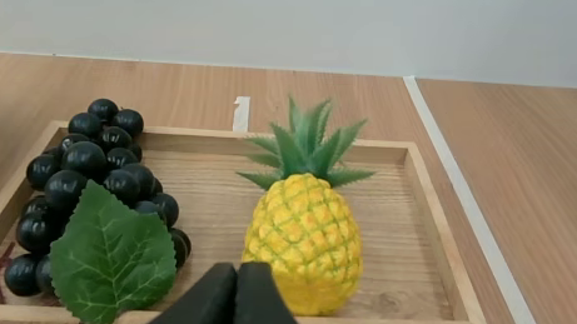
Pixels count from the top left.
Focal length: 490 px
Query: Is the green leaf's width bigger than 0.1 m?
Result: Nope
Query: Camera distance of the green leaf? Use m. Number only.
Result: 0.217
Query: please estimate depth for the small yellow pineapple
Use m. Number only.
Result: 0.213
